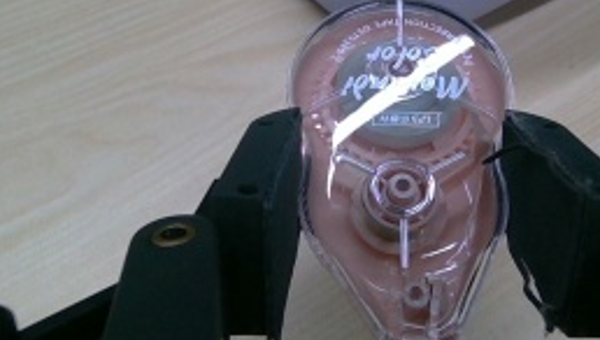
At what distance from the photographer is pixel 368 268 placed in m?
0.092

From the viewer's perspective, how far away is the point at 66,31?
0.224 metres

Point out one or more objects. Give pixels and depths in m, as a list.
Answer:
- pink correction tape dispenser [401,185]: 0.094 m

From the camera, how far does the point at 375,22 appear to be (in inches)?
4.47

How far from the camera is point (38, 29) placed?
0.227m

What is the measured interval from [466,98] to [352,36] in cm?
3.0

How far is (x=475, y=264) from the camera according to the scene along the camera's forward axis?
9.0 centimetres

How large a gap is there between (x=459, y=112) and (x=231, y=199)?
0.051 m

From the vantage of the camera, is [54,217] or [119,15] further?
[119,15]

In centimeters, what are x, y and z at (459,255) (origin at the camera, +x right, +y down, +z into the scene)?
(2.9, 1.5, 9.1)

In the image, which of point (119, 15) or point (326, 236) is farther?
point (119, 15)

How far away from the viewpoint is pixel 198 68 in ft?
0.677

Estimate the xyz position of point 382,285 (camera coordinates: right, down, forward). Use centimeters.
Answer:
(1.5, 2.0, 9.1)

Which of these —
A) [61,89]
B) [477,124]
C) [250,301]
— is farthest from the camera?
[61,89]

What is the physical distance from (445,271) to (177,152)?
0.122m

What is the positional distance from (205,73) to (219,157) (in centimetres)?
4.1

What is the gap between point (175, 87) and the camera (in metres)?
0.202

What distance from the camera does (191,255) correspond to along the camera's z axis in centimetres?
6.8
